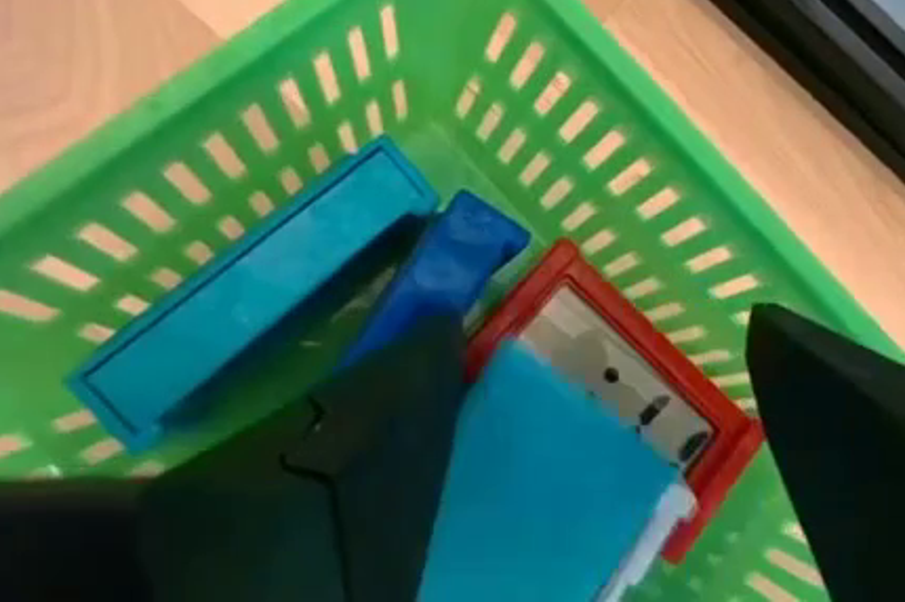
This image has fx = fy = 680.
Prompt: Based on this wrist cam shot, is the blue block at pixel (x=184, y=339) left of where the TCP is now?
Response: Yes.

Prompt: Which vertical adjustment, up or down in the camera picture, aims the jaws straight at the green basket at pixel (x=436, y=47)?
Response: Up.

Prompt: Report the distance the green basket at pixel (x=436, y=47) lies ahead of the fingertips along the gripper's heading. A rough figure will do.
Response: 33 millimetres.

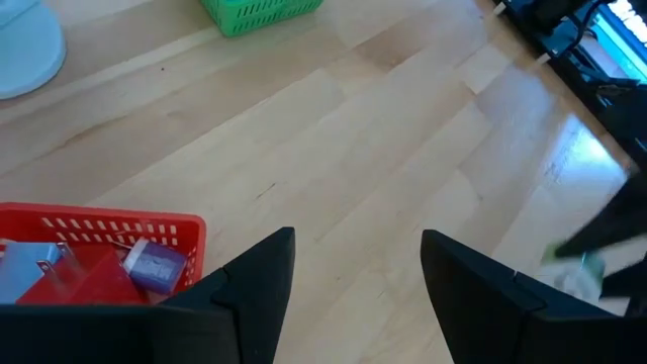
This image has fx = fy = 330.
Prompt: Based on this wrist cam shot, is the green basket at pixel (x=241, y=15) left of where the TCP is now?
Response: Yes.

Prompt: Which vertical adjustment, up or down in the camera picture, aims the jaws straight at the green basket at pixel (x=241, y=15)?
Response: Up.

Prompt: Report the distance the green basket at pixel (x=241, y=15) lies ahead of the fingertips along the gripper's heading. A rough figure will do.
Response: 247 millimetres.

